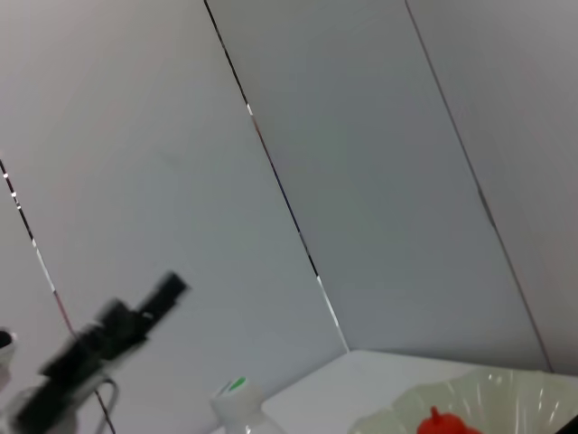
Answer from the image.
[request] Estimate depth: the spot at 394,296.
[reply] Around 81.4 centimetres.
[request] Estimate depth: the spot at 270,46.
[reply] Around 85.3 centimetres.
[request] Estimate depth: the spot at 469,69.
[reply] Around 58.8 centimetres.
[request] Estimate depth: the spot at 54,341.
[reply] Around 78.1 centimetres.
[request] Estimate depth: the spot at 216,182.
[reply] Around 91.1 centimetres.
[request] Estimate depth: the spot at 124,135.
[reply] Around 85.8 centimetres.
